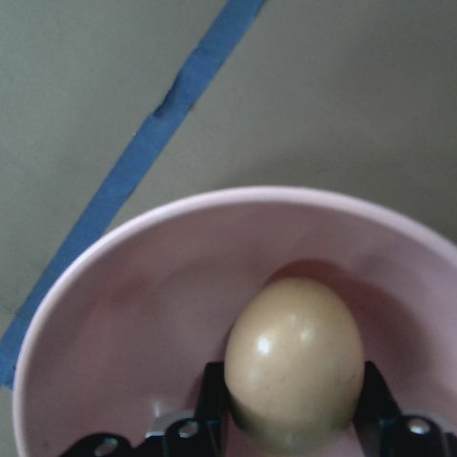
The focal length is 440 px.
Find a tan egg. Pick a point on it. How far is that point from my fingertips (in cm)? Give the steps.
Where the fingertips would meet: pixel (288, 388), depth ≈ 16.0 cm
Tan egg: pixel (294, 362), depth ≈ 12.6 cm
Ahead = object depth - fingertip depth = 12.6 - 16.0 = -3.4 cm
Right of the fingertips ≈ -0.1 cm
Down from the fingertips ≈ -2.0 cm
Total distance = √(ahead² + right² + down²) = √((-3.4)² + (-0.1)² + (-2.0)²) = 3.9 cm
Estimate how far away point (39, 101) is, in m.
0.150
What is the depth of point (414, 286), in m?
0.125
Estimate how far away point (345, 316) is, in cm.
13.8
